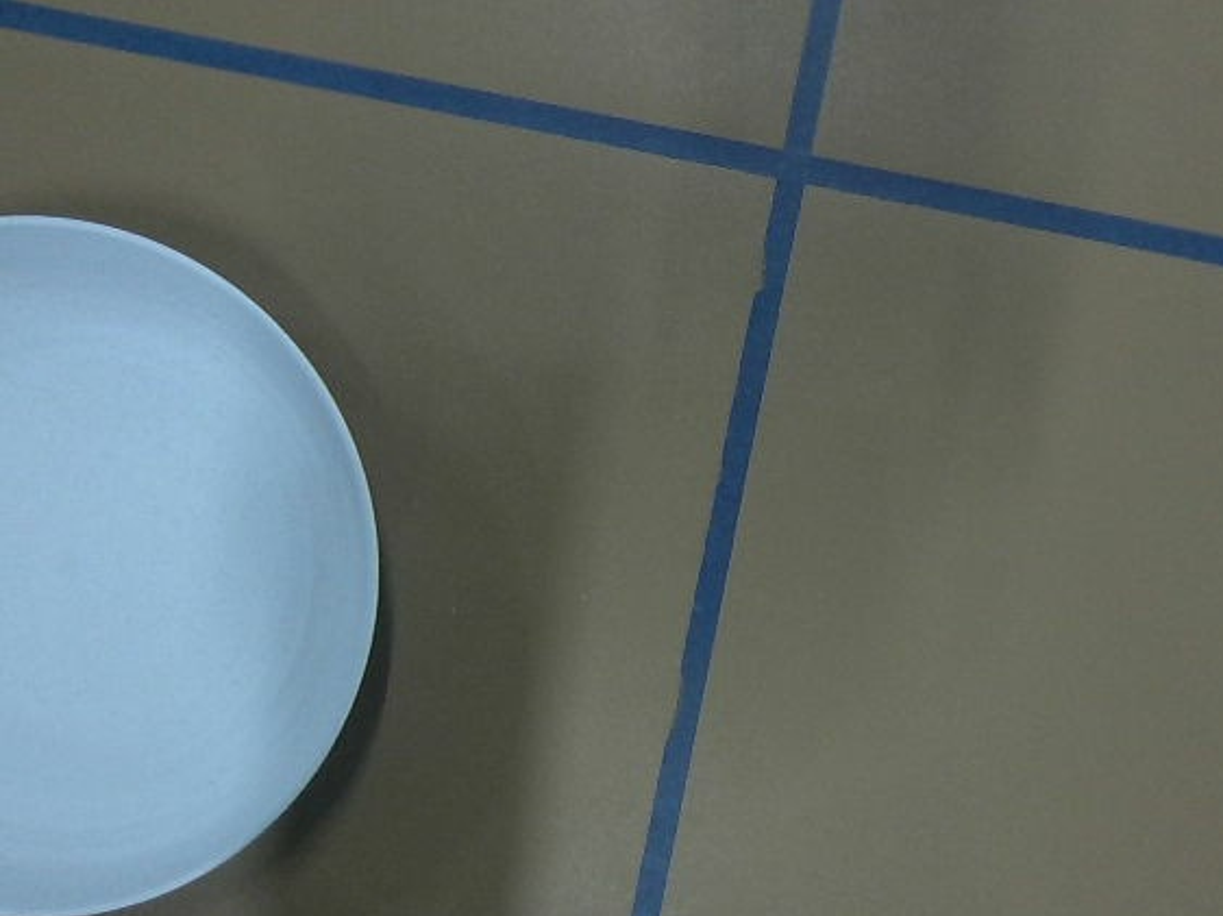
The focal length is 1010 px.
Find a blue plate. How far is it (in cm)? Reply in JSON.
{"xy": [153, 564], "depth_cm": 35.2}
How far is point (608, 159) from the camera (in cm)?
35.3
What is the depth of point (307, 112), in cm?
35.2
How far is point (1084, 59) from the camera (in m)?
0.354
